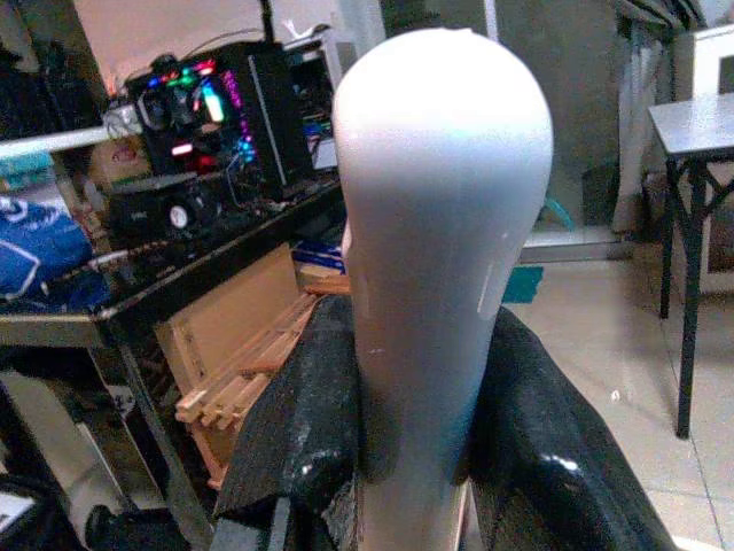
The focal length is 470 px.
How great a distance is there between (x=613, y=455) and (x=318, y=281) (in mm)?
1157

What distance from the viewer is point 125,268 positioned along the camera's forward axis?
991 millimetres

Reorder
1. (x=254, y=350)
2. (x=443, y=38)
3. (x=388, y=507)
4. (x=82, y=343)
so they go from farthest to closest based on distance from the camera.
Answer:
(x=254, y=350)
(x=82, y=343)
(x=388, y=507)
(x=443, y=38)

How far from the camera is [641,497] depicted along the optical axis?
0.059 metres

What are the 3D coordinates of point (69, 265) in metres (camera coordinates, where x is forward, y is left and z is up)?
(1.045, 0.670, 0.016)

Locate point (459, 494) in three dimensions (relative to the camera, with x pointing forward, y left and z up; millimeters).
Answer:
(83, -16, -39)

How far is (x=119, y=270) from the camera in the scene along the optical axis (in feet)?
3.224

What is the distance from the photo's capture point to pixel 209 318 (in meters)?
0.976

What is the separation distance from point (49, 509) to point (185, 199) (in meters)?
0.754

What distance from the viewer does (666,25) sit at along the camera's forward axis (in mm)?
1455

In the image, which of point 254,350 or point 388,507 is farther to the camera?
point 254,350

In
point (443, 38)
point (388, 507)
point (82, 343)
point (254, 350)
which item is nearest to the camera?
point (443, 38)

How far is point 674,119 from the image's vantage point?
3.581 feet

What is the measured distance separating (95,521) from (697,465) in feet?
4.494

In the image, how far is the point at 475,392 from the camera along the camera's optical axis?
0.067 metres

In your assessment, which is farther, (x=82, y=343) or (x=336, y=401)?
(x=82, y=343)

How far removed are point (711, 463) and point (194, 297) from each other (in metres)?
1.130

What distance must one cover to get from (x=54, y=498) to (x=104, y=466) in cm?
12.7

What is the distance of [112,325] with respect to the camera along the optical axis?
78.9 cm

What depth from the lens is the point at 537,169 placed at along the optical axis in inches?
2.39

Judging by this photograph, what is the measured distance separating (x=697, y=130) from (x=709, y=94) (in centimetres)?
45.2

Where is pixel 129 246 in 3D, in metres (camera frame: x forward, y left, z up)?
(1.155, 0.592, 0.066)

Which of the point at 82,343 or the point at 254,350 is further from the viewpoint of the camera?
the point at 254,350
